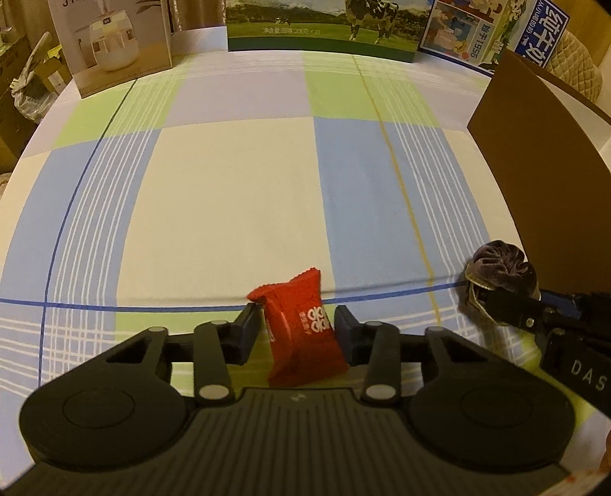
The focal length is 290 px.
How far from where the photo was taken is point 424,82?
0.317 m

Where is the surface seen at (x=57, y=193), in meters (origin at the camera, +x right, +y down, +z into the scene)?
(-0.225, -0.046, 0.192)

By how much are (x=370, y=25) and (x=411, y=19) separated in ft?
0.199

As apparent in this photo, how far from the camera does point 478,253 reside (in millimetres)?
163

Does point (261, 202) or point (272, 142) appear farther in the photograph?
point (272, 142)

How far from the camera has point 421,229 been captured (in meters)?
0.203

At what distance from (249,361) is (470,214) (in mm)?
209

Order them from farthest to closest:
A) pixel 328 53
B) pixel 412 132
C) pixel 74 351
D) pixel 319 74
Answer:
pixel 328 53, pixel 319 74, pixel 412 132, pixel 74 351

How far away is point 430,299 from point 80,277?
25.0 cm

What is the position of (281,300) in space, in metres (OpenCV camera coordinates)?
(-0.010, 0.032, 0.155)

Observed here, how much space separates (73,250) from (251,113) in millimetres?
199

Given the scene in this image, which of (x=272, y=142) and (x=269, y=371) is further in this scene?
(x=272, y=142)

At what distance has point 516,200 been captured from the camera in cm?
21.2

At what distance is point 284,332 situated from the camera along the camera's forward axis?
146 mm

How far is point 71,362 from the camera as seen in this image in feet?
0.436

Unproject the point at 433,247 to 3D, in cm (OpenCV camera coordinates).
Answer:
(10.0, 0.4, 19.6)

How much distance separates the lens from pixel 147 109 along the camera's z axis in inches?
9.77

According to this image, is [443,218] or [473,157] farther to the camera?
[473,157]

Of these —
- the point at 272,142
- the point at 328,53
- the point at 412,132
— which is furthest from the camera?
the point at 328,53

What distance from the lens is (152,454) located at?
37 mm

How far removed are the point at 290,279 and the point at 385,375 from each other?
4.49 inches

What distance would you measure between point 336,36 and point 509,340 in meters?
0.397

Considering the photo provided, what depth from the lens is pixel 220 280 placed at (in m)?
0.173
